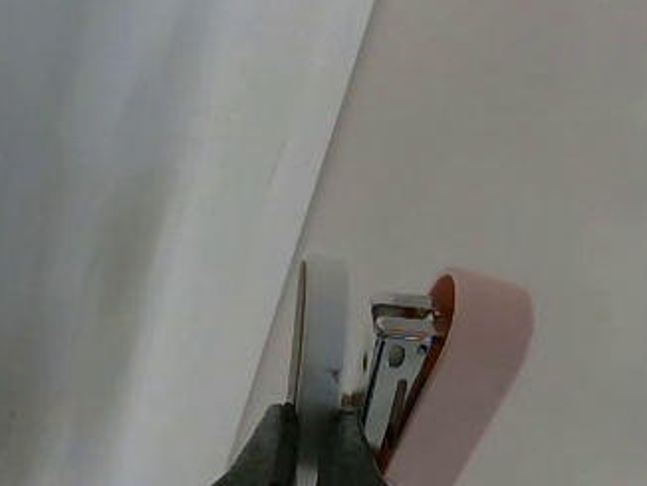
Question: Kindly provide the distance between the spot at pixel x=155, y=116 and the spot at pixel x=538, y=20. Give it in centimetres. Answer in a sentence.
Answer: The distance from the spot at pixel x=155, y=116 to the spot at pixel x=538, y=20 is 54.9 centimetres.

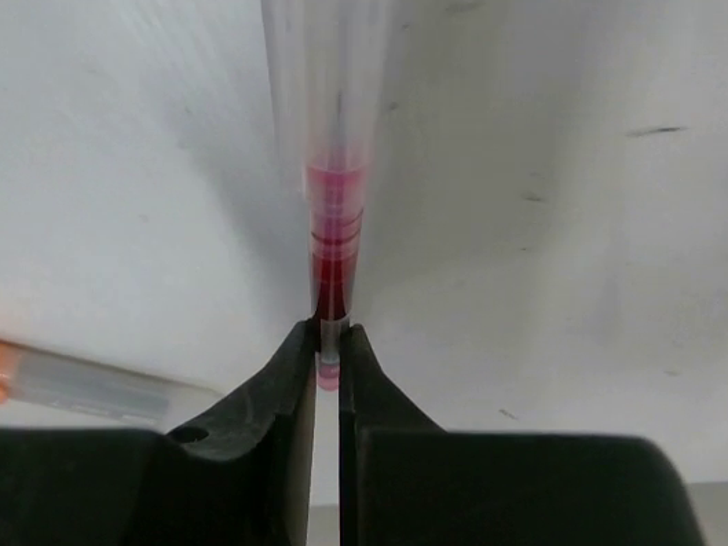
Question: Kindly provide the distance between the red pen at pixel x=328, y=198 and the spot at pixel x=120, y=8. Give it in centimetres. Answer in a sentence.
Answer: The distance from the red pen at pixel x=328, y=198 to the spot at pixel x=120, y=8 is 5.1 centimetres.

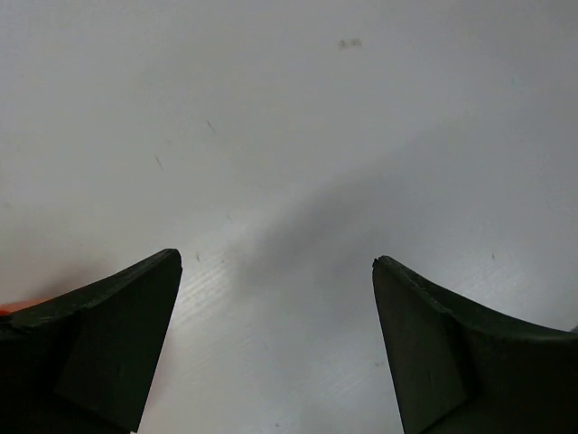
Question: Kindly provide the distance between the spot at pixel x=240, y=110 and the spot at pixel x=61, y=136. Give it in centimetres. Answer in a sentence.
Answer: The distance from the spot at pixel x=240, y=110 to the spot at pixel x=61, y=136 is 18.0 centimetres.

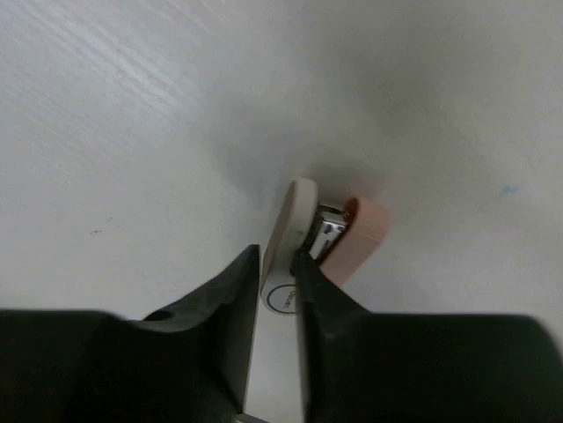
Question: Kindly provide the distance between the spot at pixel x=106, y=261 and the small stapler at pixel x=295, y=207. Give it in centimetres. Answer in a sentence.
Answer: The distance from the spot at pixel x=106, y=261 to the small stapler at pixel x=295, y=207 is 11.2 centimetres.

